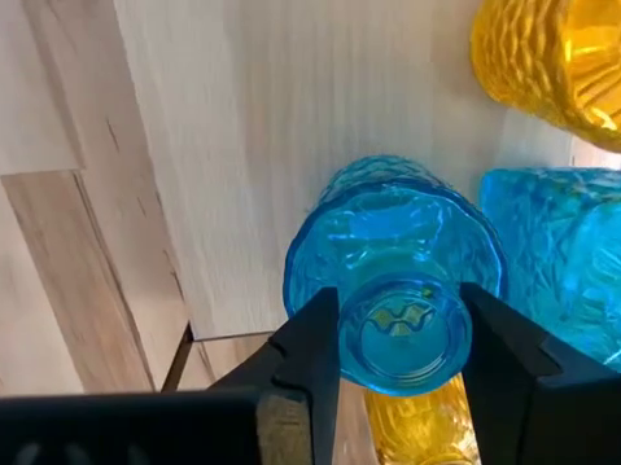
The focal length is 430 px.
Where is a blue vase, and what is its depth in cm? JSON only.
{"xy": [394, 240], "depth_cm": 11.0}
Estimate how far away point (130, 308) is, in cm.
25.6
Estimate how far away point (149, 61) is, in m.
0.169
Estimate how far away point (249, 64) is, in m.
0.175
